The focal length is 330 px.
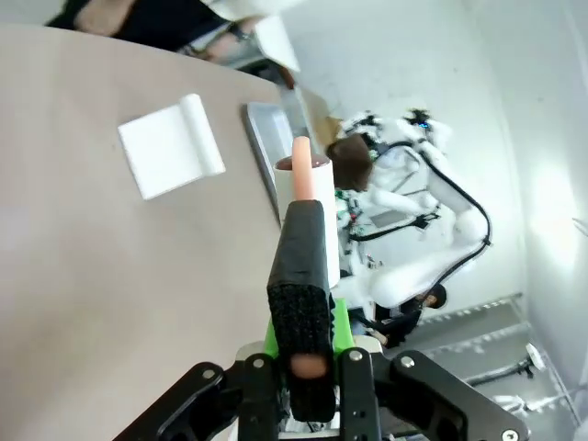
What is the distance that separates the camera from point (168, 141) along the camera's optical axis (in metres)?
0.392

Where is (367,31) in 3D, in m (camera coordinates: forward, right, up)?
(3.341, 0.798, 2.428)

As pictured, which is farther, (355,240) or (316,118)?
(355,240)

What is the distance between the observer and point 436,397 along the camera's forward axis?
8.8cm

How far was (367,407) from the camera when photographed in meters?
0.087

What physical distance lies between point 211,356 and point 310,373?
1.249 feet

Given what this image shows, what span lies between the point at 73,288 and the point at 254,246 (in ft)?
1.381

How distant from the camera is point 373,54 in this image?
11.262ft

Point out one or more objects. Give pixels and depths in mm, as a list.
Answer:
- table (111, 277): 318 mm
- roller (305, 231): 135 mm

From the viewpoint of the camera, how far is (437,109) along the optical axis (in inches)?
134.94

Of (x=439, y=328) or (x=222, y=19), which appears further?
(x=439, y=328)

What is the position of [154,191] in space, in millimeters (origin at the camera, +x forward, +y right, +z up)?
(397, -187, 59)

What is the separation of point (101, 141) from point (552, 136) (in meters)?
3.095

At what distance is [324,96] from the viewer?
12.376 ft

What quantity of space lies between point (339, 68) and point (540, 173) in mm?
2543

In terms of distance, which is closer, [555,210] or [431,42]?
[555,210]

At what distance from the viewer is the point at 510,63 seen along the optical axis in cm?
248.3

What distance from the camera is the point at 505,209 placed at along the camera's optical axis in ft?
11.447
